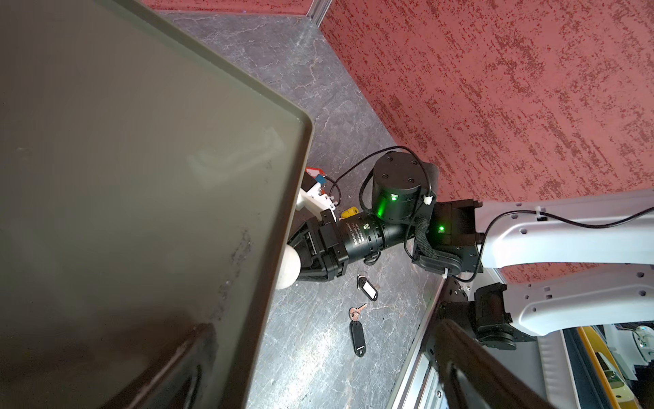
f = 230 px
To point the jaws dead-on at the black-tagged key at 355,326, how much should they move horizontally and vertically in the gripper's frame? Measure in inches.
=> Right by 2.0 in / down by 9.8 in
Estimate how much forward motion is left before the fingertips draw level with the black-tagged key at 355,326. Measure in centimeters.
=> Approx. 18.6 cm
